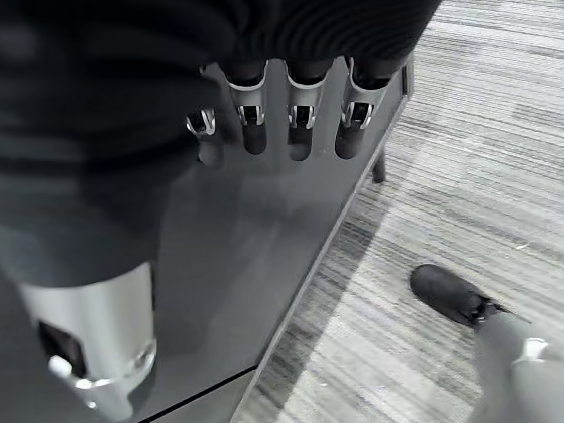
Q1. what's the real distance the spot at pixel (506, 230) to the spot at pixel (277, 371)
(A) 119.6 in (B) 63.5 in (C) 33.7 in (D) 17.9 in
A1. (D)

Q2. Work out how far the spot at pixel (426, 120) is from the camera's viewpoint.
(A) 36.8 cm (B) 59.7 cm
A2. (B)

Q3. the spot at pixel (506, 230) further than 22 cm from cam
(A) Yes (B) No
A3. (A)

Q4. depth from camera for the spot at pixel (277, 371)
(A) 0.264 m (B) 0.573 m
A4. (B)

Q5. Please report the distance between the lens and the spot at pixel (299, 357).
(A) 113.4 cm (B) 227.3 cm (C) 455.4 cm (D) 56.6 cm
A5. (D)

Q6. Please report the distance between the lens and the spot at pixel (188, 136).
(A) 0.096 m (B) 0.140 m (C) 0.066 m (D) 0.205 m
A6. (C)

